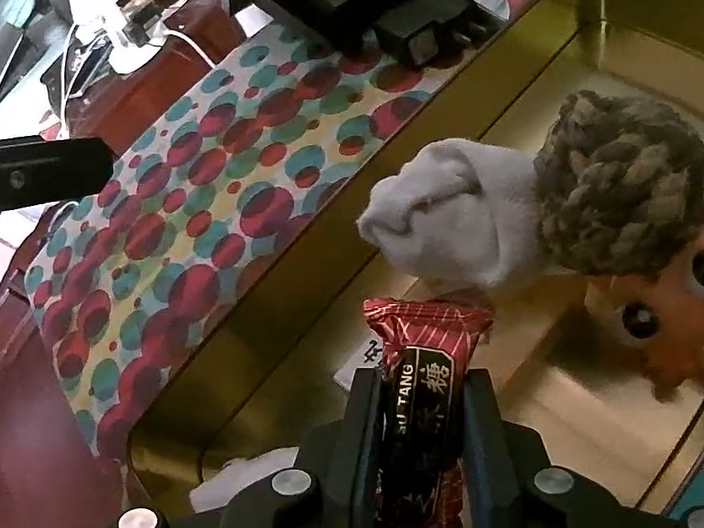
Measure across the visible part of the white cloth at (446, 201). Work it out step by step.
Real span ≈ 4.6 cm
Edge pixels: (439, 140), (456, 286)
Apparent span = √((456 - 439)² + (286 - 140)²) = 147 px
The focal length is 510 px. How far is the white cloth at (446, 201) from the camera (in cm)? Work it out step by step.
Distance from the camera = focal length · real span / apparent span = 510 · 4.6 / 147 = 16.0 cm
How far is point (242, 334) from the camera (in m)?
0.186
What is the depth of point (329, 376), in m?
0.212
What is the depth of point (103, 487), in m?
1.018
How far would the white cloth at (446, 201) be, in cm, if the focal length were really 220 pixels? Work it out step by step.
Distance from the camera = focal length · real span / apparent span = 220 · 4.6 / 147 = 6.9 cm
